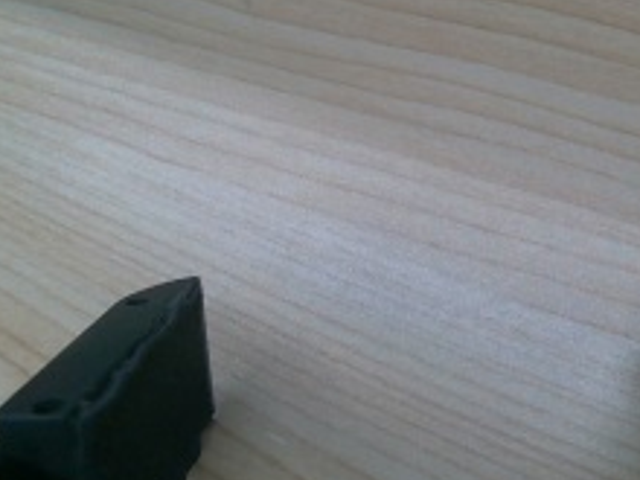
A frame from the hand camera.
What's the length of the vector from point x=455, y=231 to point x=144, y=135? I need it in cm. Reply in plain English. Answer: My estimate is 6.9 cm.
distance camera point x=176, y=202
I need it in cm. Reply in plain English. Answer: About 13.0 cm.
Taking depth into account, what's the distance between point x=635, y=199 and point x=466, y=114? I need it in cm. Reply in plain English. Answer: Straight line: 3.9 cm.
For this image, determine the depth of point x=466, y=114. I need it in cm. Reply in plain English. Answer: Close to 13.5 cm.
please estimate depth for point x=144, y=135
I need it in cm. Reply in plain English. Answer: Maybe 14.0 cm.
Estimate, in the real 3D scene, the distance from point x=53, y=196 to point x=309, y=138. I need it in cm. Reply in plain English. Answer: Just about 5.2 cm.
